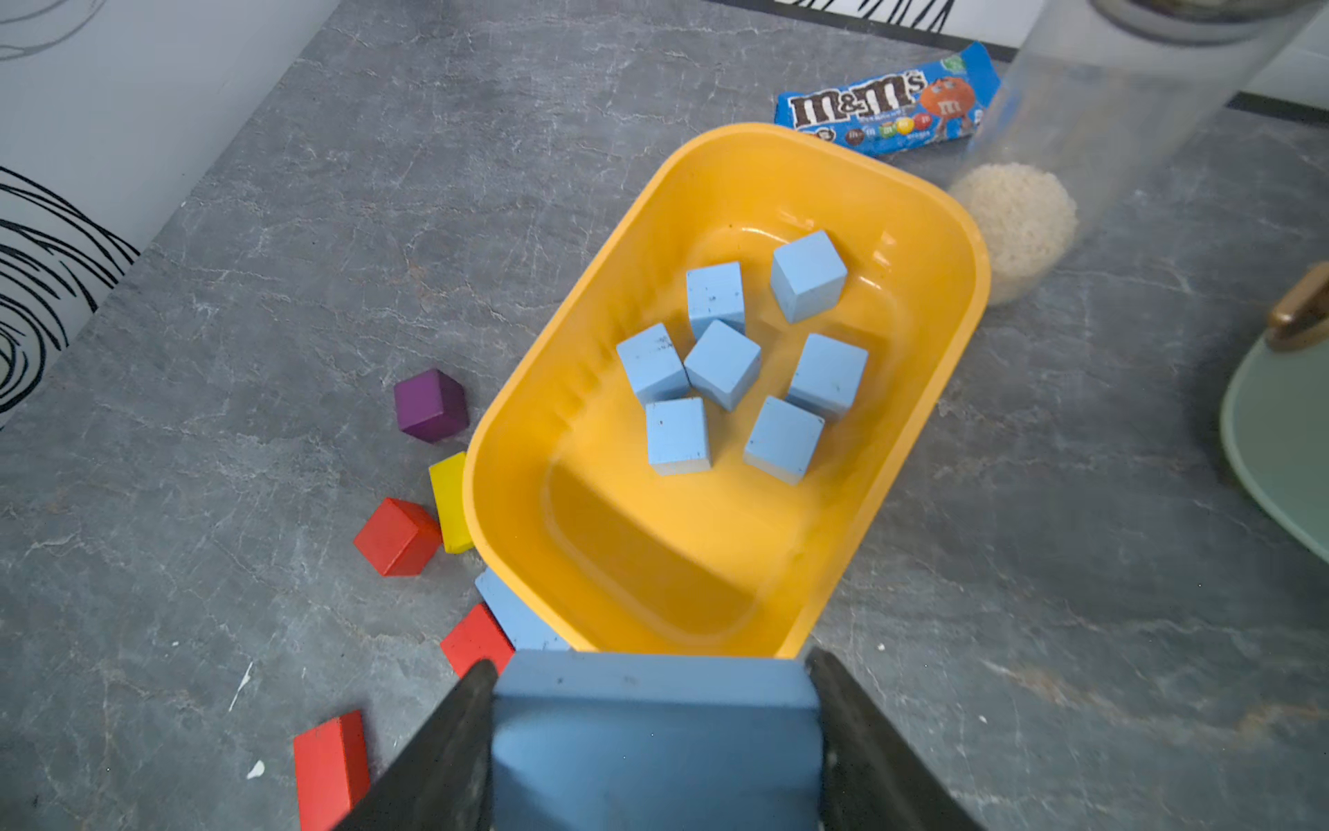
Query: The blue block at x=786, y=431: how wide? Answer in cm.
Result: around 3.0 centimeters
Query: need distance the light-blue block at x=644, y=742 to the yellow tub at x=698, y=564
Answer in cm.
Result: around 16.8 centimeters
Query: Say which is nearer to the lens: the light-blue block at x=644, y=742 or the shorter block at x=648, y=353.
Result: the light-blue block
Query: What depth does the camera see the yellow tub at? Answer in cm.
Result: around 24.4 centimeters
